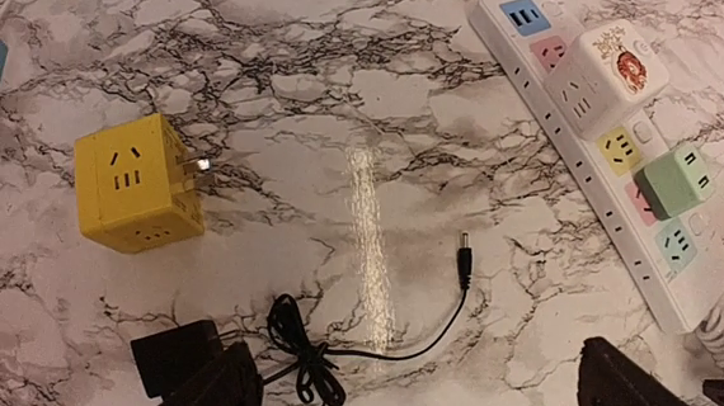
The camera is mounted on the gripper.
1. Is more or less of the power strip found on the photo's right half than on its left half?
more
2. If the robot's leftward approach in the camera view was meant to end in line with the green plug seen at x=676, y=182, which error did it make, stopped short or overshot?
overshot
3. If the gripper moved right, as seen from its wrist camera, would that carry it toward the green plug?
yes
